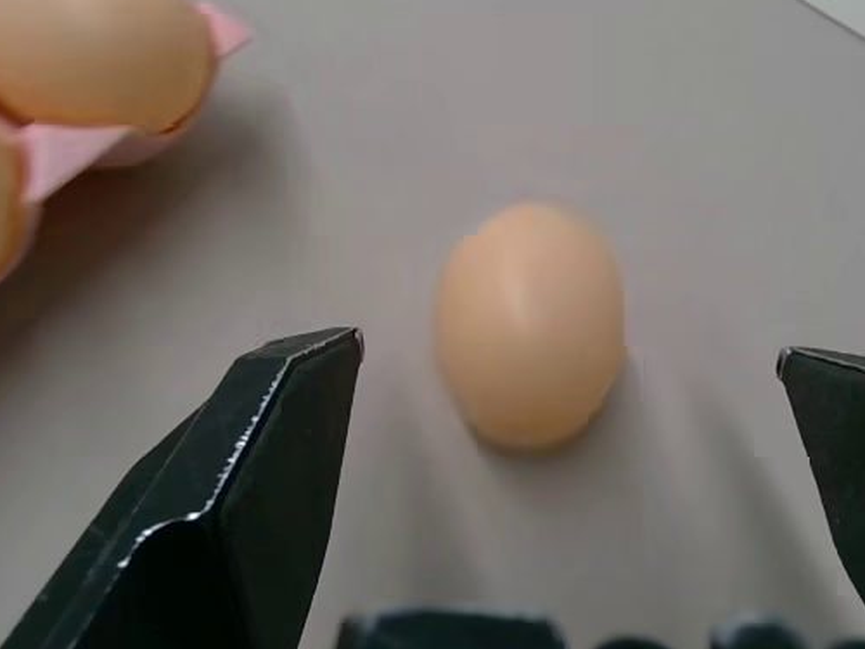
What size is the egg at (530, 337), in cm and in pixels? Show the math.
Real size ≈ 5.2 cm
Edges: (530, 203), (530, 450)
Apparent size = 450 - 203 = 247 px
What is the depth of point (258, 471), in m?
0.063
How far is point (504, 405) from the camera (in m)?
0.127
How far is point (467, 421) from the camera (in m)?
0.145
